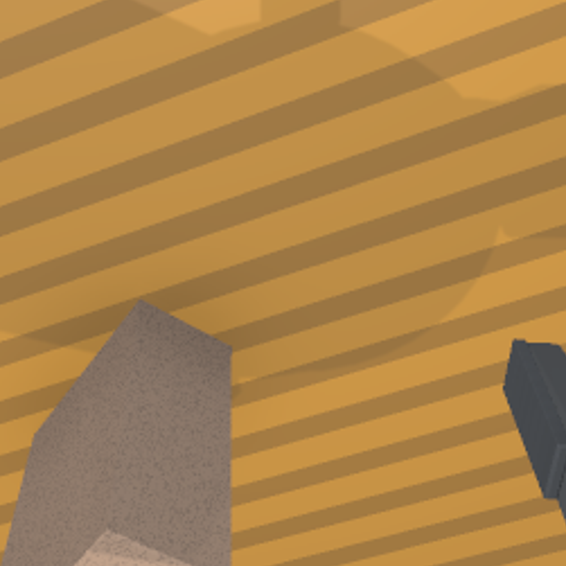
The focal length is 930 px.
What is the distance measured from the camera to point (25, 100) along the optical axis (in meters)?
0.263

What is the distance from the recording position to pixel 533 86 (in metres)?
0.268

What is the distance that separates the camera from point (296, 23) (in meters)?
0.253

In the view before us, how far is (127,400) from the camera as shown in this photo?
27.0 cm

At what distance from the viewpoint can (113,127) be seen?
10.63 inches

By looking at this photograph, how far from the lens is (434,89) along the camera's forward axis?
267mm

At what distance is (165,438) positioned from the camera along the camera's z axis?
0.269 m

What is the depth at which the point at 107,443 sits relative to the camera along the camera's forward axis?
10.44 inches
